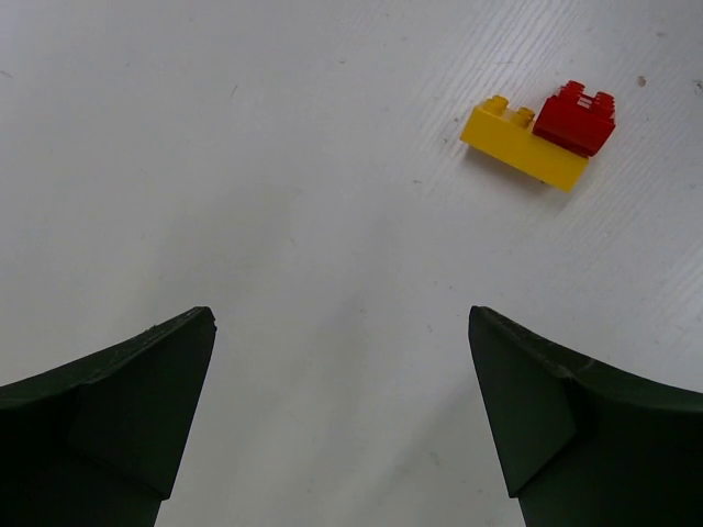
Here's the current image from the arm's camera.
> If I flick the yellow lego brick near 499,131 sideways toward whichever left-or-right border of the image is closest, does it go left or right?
Right.
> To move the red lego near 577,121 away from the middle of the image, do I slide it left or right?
Right.
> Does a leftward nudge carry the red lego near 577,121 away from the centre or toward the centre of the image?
Toward the centre.
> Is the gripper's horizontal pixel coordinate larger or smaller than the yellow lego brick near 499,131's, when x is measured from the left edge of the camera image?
Smaller.
